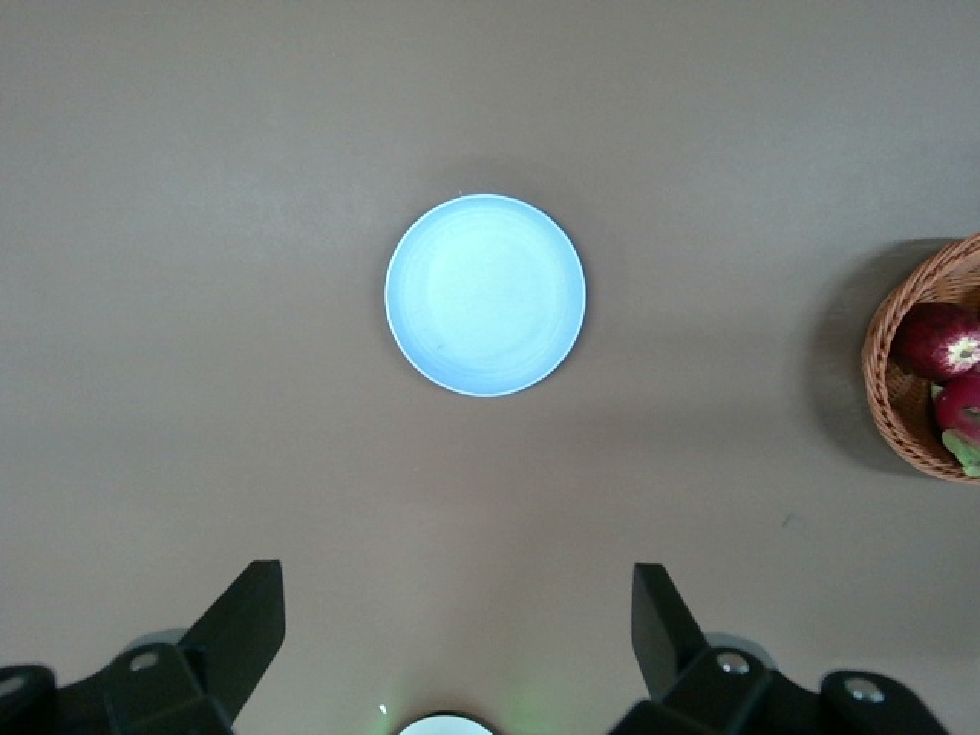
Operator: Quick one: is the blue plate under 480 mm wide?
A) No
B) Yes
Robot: B) Yes
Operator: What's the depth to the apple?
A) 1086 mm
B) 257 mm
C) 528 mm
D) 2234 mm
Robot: C) 528 mm
